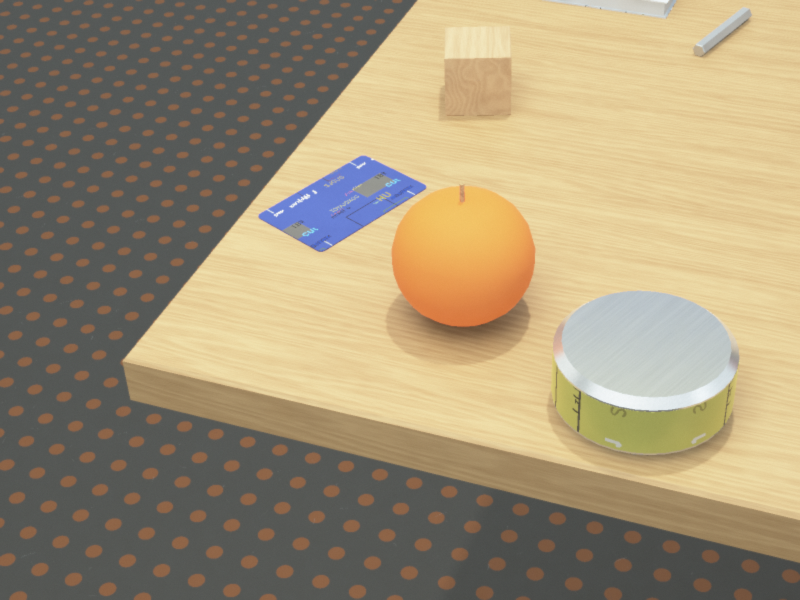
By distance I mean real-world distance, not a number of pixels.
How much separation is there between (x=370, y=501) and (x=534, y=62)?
1.09 m

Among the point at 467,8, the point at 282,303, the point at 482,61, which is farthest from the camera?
the point at 467,8

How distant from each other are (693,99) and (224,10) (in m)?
2.37

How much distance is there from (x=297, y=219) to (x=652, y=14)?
1.086 ft

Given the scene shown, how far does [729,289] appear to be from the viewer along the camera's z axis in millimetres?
740

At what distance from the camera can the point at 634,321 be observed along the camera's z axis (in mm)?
667

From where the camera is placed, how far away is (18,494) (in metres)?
1.97

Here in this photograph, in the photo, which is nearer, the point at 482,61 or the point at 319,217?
the point at 319,217

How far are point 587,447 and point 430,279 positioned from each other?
4.36 inches

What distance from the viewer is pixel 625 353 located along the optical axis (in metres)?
0.65

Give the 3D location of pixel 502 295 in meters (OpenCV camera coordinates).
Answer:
(0.050, -0.002, 0.692)

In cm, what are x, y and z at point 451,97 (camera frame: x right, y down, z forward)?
(3.2, -12.5, 88.2)

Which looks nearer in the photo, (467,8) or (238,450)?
(467,8)

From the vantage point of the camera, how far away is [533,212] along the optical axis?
803 mm

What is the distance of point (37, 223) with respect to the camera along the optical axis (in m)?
2.50

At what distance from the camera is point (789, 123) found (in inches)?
34.12

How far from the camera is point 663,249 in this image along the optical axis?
2.525 ft
